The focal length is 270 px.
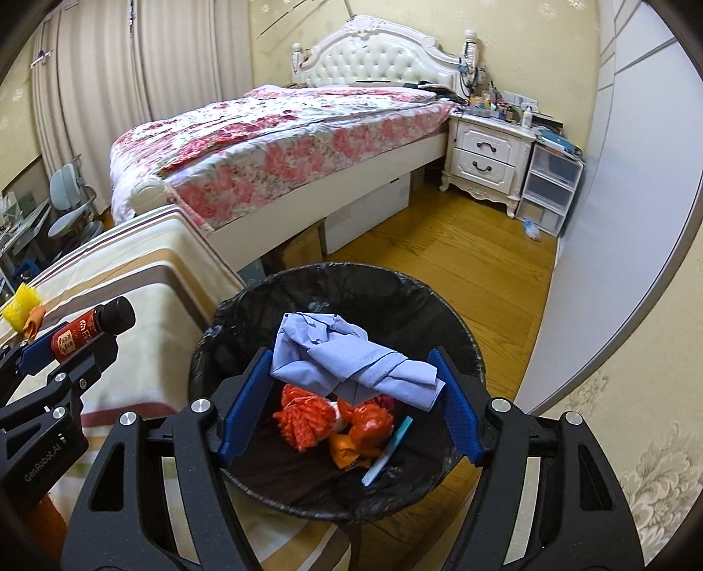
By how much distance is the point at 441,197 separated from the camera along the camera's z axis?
161.7 centimetres

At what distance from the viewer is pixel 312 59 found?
197.3cm

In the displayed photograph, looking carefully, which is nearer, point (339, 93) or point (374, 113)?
point (374, 113)

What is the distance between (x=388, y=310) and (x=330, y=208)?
0.78 m

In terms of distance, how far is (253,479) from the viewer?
0.514 ft

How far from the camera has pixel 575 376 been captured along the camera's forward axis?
349 mm

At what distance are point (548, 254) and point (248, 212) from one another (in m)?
1.46

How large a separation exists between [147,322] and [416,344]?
0.868ft

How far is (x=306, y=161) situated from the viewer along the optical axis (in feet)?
2.61

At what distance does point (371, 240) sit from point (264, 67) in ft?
9.22

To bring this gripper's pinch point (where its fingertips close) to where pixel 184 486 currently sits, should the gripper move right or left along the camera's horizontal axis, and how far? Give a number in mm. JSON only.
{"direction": "left", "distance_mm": 40}

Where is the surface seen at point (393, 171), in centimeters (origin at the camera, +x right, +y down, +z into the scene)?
(19.2, -53.7, 120.5)

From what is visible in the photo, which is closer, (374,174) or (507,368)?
(507,368)

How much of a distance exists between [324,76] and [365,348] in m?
2.77

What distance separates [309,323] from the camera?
4.51 inches

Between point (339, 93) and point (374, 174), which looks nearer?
point (374, 174)

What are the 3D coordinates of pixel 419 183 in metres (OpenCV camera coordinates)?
(0.444, -0.660, 1.670)

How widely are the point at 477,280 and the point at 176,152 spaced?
1191 mm

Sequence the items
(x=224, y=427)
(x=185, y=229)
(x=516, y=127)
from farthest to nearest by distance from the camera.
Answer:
(x=516, y=127) → (x=185, y=229) → (x=224, y=427)

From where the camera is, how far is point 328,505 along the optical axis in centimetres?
14.5

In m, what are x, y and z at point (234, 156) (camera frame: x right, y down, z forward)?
(-0.307, -0.333, 0.603)

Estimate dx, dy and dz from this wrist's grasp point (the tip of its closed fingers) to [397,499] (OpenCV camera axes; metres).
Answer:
(0.028, 0.104, 0.005)

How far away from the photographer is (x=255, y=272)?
35.02 inches

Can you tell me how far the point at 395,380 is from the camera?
9.4 centimetres

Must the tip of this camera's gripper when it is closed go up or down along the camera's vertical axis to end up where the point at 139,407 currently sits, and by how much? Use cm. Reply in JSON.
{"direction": "down", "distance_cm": 4.5}

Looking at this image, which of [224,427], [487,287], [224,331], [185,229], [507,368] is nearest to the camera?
[224,427]

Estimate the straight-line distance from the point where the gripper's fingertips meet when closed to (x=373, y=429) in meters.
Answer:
0.16
